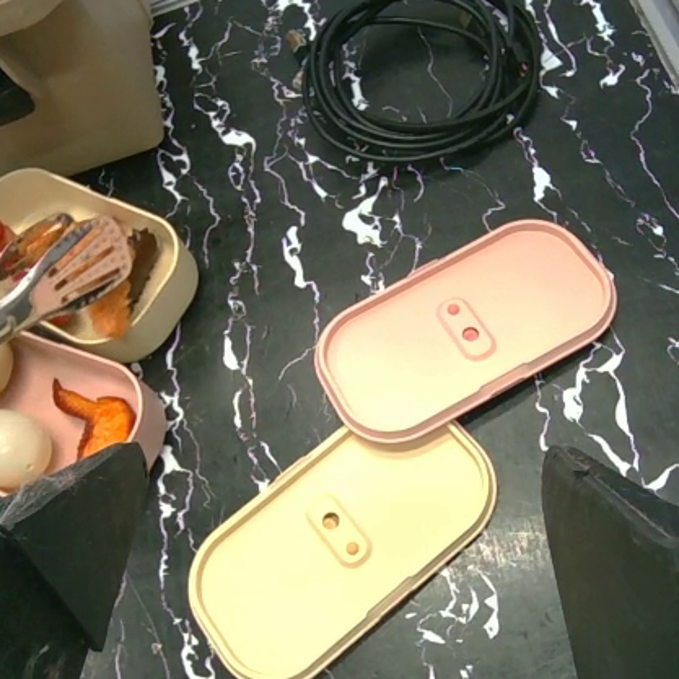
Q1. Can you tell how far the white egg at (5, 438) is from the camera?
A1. The depth is 43.6 centimeters.

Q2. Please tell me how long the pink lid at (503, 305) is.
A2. Approximately 18.6 centimeters.

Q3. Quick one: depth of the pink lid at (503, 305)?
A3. I'd estimate 44.2 centimeters.

